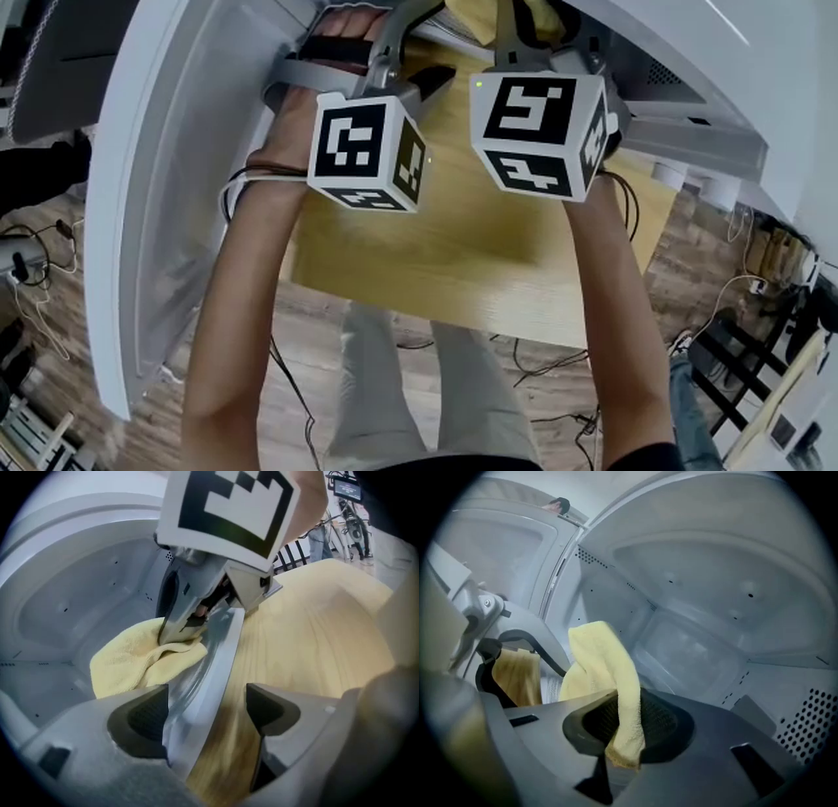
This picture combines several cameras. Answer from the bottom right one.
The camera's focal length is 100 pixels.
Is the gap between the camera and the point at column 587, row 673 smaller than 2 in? No
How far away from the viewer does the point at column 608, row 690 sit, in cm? Maybe 9.8 cm.
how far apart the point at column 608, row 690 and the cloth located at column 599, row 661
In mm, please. approx 36 mm
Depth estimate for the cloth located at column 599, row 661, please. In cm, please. The camera is 11.4 cm from the cloth located at column 599, row 661.
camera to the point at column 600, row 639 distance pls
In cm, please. About 11.4 cm.
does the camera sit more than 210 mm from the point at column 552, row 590 No
